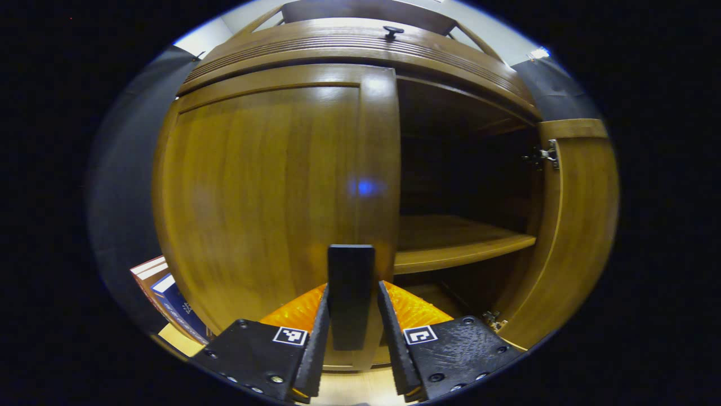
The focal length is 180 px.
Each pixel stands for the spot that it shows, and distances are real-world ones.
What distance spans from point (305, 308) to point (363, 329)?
0.210 feet

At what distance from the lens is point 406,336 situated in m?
0.06

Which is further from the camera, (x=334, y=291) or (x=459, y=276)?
(x=459, y=276)

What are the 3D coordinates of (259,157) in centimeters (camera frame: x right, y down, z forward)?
(-7.8, -4.3, 12.3)

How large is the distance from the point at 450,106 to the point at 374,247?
0.796 feet

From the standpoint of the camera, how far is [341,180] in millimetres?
129

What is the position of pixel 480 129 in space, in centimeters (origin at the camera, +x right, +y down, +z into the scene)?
(24.7, -17.3, 27.1)

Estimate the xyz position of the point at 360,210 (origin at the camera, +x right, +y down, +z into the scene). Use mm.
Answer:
(2, 4, 129)

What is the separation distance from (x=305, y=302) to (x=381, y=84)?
0.20 metres

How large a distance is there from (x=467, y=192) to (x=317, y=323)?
451mm

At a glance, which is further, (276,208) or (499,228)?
(499,228)

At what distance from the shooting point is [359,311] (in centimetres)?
11.6

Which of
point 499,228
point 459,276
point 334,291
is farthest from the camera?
point 459,276

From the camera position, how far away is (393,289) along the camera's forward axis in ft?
0.38

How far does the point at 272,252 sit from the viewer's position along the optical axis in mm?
128

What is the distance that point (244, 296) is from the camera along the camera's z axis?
0.13 m

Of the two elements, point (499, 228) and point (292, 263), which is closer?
point (292, 263)

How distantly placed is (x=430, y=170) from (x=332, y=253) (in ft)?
1.63

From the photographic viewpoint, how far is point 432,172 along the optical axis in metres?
0.52

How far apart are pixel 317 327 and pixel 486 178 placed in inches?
16.28

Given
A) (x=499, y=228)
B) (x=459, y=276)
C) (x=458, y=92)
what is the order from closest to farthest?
(x=458, y=92), (x=499, y=228), (x=459, y=276)

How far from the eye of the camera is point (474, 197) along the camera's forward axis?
0.37 meters

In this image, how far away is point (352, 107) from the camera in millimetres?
126
